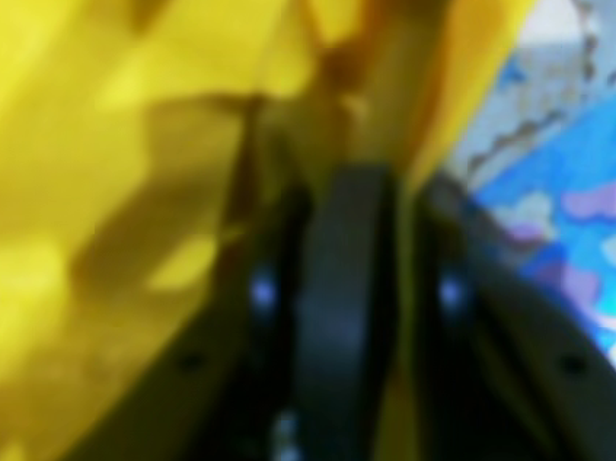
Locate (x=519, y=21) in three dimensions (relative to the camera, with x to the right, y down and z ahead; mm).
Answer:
(27, -27, 104)

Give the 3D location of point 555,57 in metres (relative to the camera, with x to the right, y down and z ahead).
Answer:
(0.035, -0.024, 0.112)

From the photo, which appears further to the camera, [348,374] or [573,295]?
[573,295]

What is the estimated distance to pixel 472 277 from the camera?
95mm

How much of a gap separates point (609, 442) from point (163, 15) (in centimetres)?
7.0

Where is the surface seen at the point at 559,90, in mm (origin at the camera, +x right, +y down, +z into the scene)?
(36, -20, 114)

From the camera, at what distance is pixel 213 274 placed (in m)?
0.11

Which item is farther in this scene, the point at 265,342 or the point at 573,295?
the point at 573,295

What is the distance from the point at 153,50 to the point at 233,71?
10 millimetres

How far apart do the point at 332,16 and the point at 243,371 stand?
0.04 meters

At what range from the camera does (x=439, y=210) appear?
0.11 m

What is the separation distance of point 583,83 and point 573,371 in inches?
1.97

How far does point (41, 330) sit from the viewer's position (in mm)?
111

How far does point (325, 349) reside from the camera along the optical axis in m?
0.08

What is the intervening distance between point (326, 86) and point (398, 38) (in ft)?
0.03

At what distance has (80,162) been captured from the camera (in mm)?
105

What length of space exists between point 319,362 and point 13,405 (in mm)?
54

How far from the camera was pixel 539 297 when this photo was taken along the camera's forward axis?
0.09m

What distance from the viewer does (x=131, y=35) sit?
100 millimetres

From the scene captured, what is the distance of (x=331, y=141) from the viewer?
0.10 meters
